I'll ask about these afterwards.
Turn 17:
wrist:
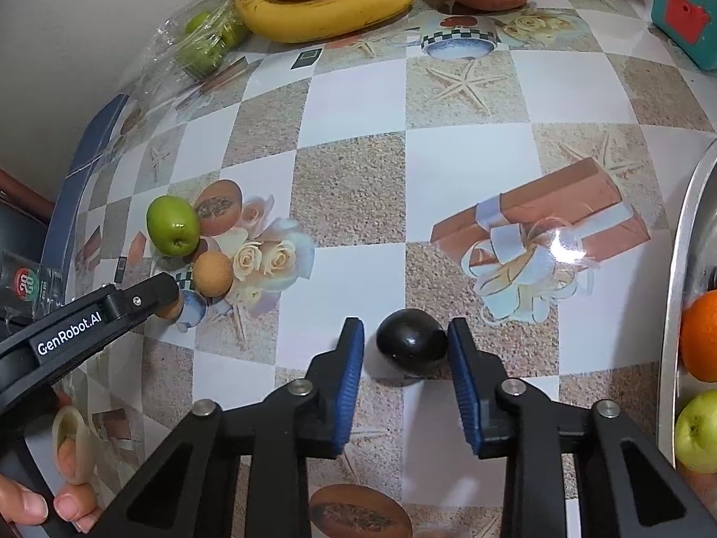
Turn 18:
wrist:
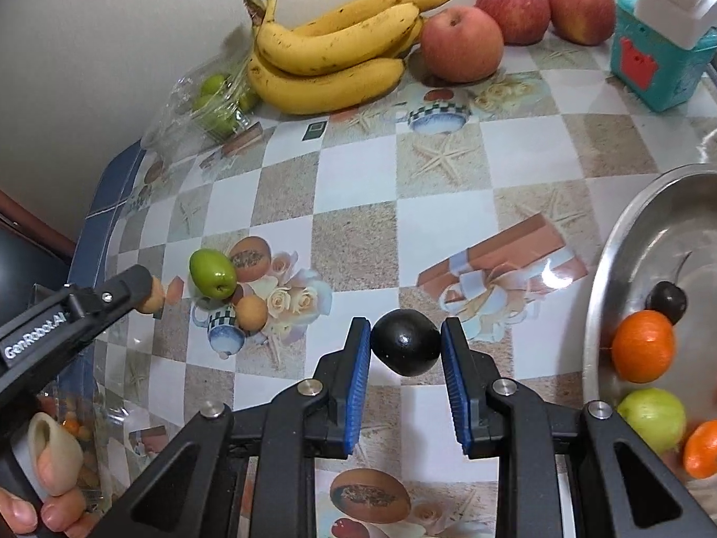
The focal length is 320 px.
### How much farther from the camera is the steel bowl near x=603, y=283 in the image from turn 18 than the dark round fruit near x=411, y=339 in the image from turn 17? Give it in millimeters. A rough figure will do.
26 millimetres

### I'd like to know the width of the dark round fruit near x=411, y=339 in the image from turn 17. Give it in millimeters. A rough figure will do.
27 millimetres

